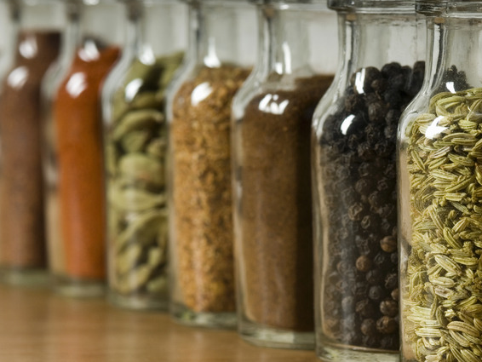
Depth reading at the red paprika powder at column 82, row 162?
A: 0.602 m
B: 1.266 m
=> A: 0.602 m
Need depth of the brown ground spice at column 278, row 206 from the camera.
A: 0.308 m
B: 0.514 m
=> B: 0.514 m
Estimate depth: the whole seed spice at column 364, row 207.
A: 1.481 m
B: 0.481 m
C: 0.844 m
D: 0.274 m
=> B: 0.481 m
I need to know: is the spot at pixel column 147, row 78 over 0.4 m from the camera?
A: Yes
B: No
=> A: Yes
